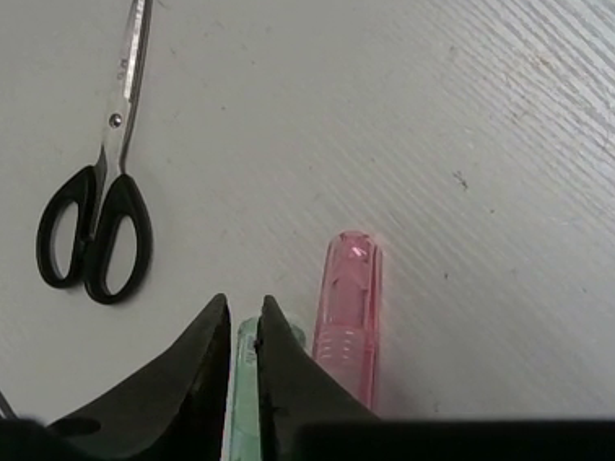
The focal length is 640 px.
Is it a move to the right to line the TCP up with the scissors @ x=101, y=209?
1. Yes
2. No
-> 2
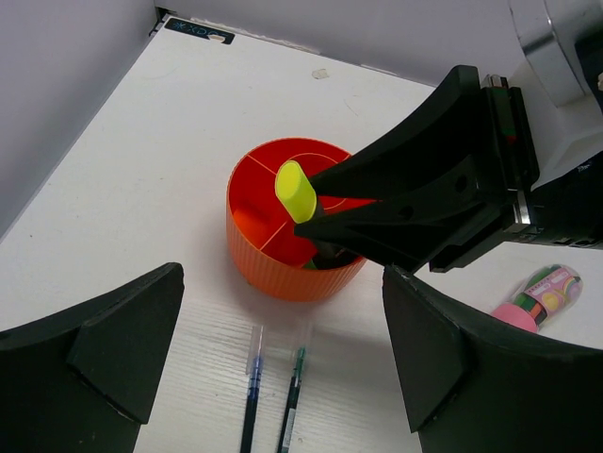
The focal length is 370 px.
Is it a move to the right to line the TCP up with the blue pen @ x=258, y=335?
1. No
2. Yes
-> 1
